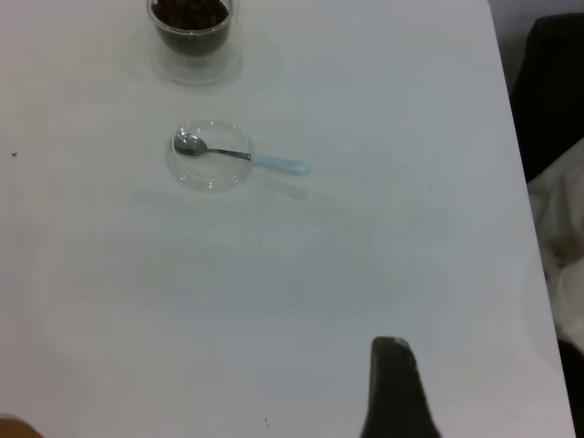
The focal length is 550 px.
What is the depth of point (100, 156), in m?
0.550
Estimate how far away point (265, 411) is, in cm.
44.3
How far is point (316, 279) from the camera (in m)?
0.503
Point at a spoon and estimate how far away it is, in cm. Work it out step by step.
Position in the image: (187, 143)
Opposite edges: (172, 140), (306, 174)
Size in pixels = √((306 - 172)² + (174 - 140)²) = 138 px
Real size ≈ 13.8 cm
Distance = focal length × real size / size in pixels = 550 × 13.8 / 138 = 55.0 cm
